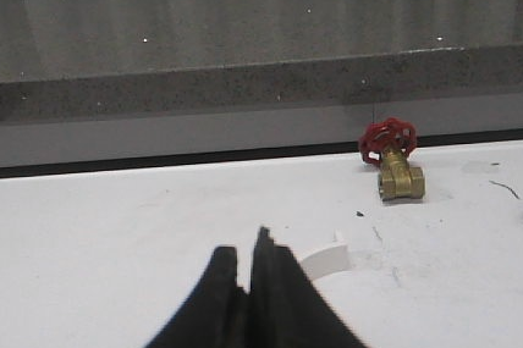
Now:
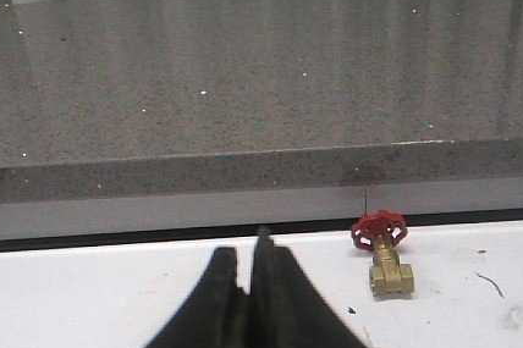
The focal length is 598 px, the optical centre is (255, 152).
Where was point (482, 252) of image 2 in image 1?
[495, 164]
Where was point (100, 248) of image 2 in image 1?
[100, 172]
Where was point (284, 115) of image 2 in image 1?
[287, 38]
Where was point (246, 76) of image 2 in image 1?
[249, 15]
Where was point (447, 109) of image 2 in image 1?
[456, 28]
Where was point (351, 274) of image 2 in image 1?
[359, 185]
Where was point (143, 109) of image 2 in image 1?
[144, 39]
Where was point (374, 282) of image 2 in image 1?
[383, 187]
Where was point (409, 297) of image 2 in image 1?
[420, 201]
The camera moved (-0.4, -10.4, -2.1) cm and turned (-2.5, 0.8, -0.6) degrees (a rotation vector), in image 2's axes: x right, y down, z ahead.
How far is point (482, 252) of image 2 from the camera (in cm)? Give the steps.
Same point in image 1: (495, 164)
Lens distortion: small
With the camera's turn undone = (495, 164) rotated by (2.5, -0.8, 0.6) degrees = (485, 140)
Disparity in y = 140 - 252 = -112 px
Pixels from centre = 140 - 152 = -12 px
Depth = (focal length × move down - pixels from centre × move ahead) / disparity = (598 × (-10.4) - (-12) × (-2.1)) / (-112) = (-6219.2 - 25.2) / (-112) = -6244.4 / (-112) = 55.8 cm
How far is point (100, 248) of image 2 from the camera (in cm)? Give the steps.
Same point in image 1: (100, 172)
Lens distortion: small
With the camera's turn undone = (100, 172) rotated by (2.5, -0.8, 0.6) degrees = (91, 144)
Disparity in y = 144 - 248 = -104 px
Pixels from centre = 144 - 152 = -8 px
Depth = (focal length × move down - pixels from centre × move ahead) / disparity = (598 × (-10.4) - (-8) × (-2.1)) / (-104) = (-6219.2 - 16.8) / (-104) = -6236 / (-104) = 60.0 cm
